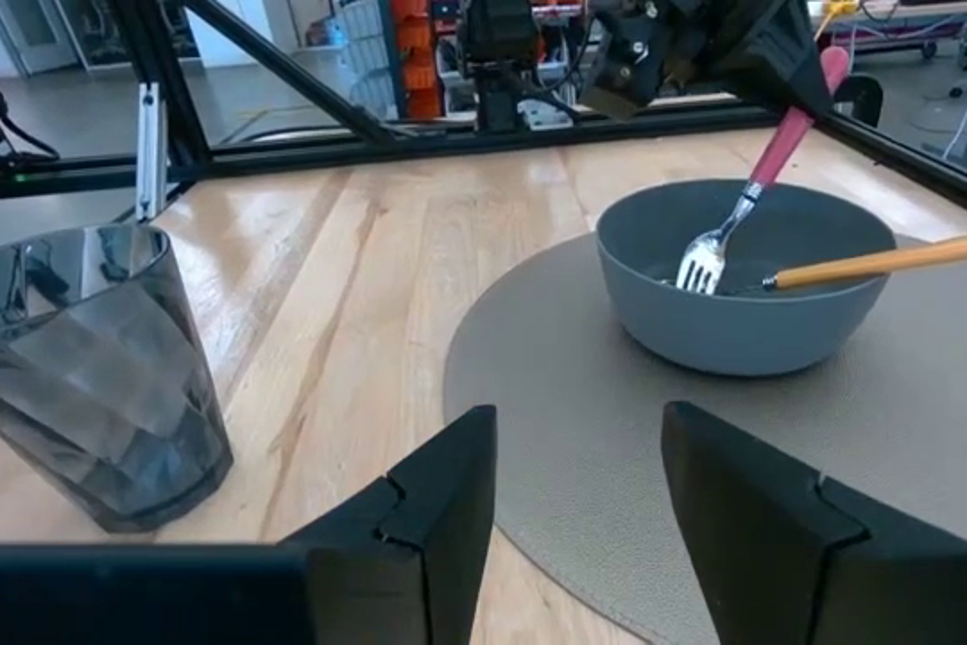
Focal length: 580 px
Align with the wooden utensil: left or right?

Right.

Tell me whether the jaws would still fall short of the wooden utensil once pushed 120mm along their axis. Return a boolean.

True

